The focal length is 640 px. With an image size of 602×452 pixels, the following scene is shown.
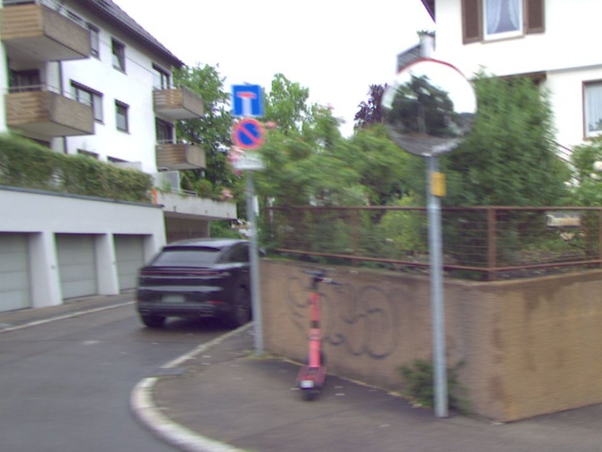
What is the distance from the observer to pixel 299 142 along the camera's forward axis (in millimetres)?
8474

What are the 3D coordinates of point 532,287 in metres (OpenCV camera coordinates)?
(2.20, 0.56, 5.86)

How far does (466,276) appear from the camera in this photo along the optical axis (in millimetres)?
6881

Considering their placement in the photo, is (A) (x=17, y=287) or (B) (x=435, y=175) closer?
(B) (x=435, y=175)

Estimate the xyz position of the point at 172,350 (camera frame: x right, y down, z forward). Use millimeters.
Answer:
(-1967, 1848, 9813)

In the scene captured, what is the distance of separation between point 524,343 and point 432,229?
149 cm

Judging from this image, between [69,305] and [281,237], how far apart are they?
10.8 meters

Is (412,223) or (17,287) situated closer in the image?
(412,223)

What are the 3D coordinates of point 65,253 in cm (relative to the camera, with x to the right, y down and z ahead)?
(-705, 83, 1969)

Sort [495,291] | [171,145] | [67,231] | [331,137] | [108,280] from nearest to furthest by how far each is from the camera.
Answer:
1. [495,291]
2. [331,137]
3. [67,231]
4. [108,280]
5. [171,145]

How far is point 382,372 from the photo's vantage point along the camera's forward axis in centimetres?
693

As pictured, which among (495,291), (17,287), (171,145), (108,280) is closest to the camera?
(495,291)

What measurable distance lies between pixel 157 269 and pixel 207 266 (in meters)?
0.93

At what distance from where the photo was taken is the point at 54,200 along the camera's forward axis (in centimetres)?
1864

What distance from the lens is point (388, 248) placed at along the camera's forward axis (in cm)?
812

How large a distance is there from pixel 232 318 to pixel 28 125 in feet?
46.9

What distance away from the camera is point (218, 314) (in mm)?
11637

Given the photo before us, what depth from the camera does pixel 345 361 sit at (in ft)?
24.5

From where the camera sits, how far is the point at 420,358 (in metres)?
6.41

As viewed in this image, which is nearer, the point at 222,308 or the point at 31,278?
the point at 222,308

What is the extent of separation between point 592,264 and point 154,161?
27.6 m

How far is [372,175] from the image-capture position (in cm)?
839

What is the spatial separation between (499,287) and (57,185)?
1676 cm
